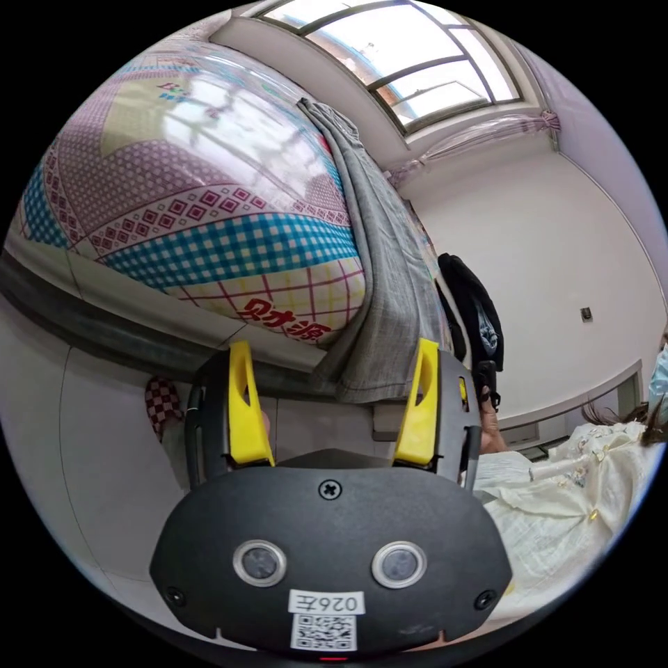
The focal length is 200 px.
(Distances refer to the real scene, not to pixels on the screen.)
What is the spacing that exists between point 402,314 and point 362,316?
5.7cm

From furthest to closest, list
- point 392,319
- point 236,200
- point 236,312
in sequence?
point 392,319 → point 236,312 → point 236,200

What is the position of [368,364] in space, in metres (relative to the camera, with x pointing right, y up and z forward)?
(0.031, -0.023, 0.189)

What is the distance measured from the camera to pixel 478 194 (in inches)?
44.45

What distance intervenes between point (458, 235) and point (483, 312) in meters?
1.06

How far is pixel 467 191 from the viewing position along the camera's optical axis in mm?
1195

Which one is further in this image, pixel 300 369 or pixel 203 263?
pixel 300 369

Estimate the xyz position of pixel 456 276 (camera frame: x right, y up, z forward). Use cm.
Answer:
(52.1, 27.9, 72.9)

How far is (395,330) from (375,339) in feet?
0.10

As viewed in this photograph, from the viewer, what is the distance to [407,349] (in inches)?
8.82

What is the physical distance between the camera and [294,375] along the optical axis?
0.29 m

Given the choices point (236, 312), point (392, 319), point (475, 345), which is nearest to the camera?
point (236, 312)

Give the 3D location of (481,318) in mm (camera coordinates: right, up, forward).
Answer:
(574, 89, 650)

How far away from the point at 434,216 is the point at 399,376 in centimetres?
187.0

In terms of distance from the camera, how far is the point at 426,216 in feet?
4.90

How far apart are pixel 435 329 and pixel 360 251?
0.21 metres

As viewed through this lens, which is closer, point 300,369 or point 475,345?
point 300,369

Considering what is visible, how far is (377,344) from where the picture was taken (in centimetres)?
18.5

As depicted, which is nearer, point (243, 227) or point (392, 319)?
point (243, 227)

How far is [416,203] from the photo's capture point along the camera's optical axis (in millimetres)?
1567

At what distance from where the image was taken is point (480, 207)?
1129 mm

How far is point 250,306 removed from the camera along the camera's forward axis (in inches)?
5.07

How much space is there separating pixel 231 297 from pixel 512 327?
1.46 m
